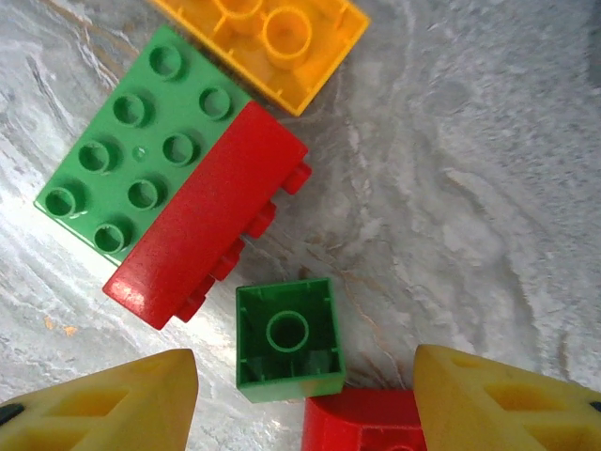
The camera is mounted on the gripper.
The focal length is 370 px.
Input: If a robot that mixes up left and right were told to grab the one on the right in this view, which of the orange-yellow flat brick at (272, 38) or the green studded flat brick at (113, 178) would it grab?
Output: the green studded flat brick
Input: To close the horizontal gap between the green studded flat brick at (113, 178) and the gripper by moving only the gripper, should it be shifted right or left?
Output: left
